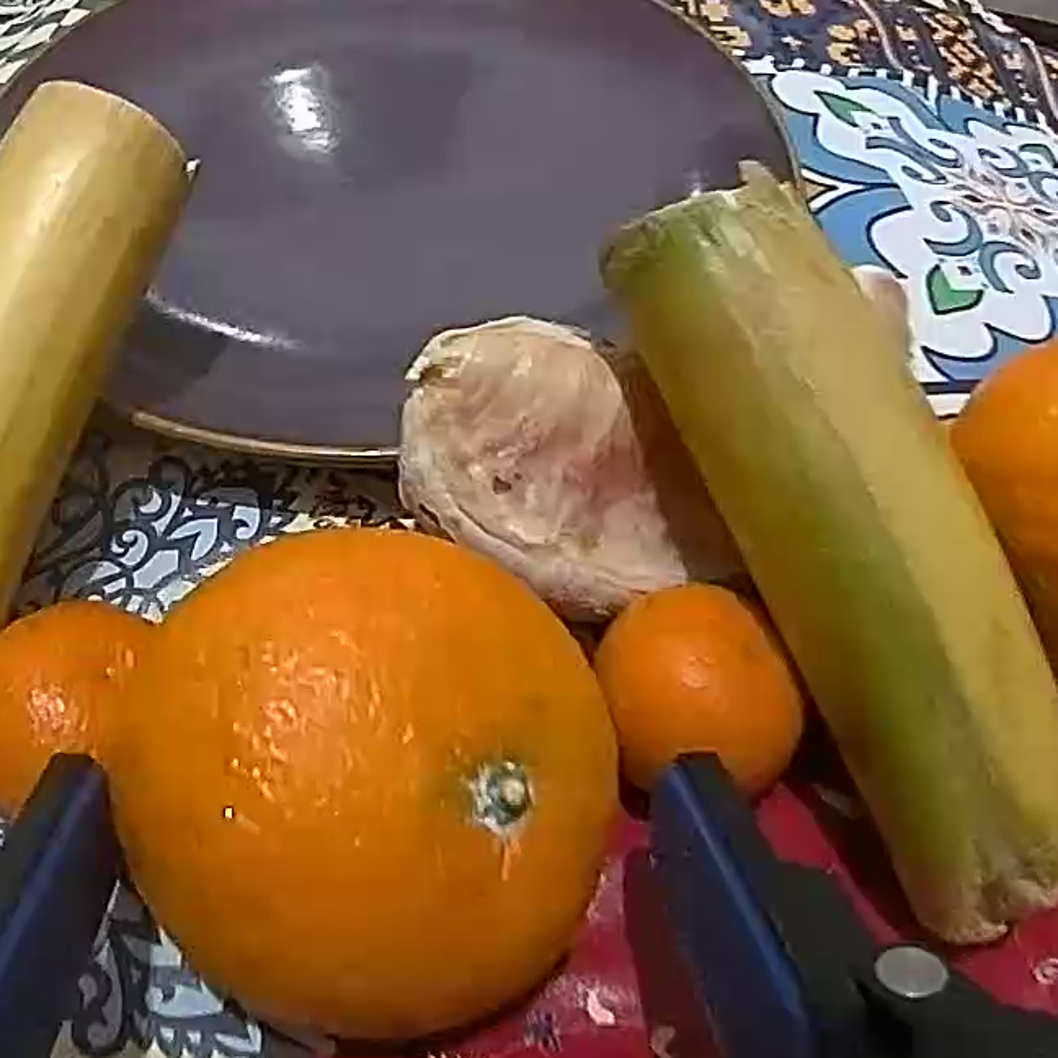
open gripper how much for the big orange located at (368, 748)?
a. 4 cm
b. 6 cm
c. 2 cm
b
Which of the big orange located at (368, 748) and the dark purple plate is at the greater distance from the camera?
a. the dark purple plate
b. the big orange
a
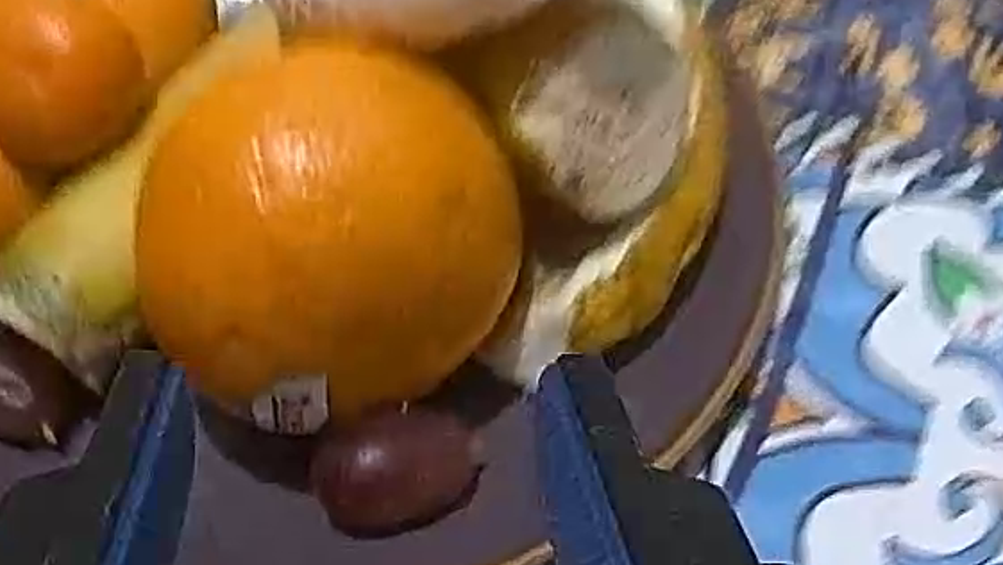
open gripper how much for the large orange located at (331, 238)?
a. 3 cm
b. 6 cm
c. 2 cm
b
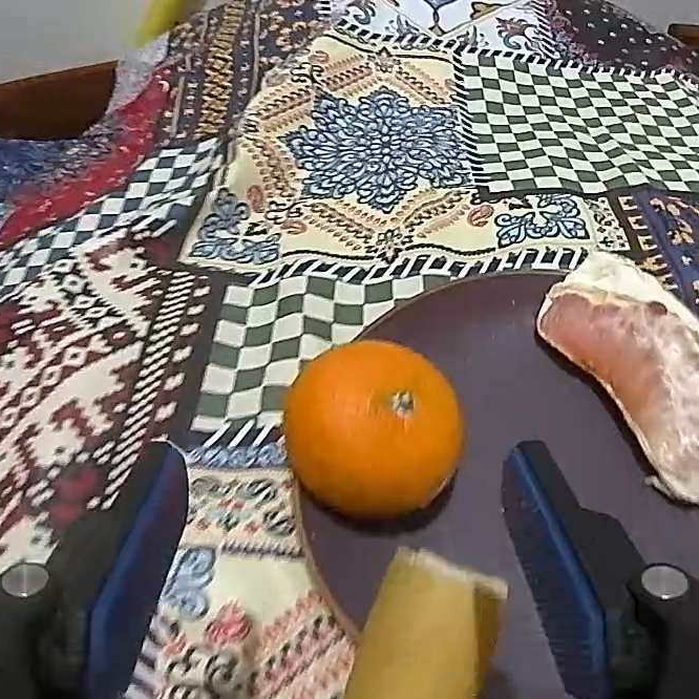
open gripper how much for the small orange located at (373, 421)?
a. 56 cm
b. 6 cm
c. 12 cm
d. 26 cm
b
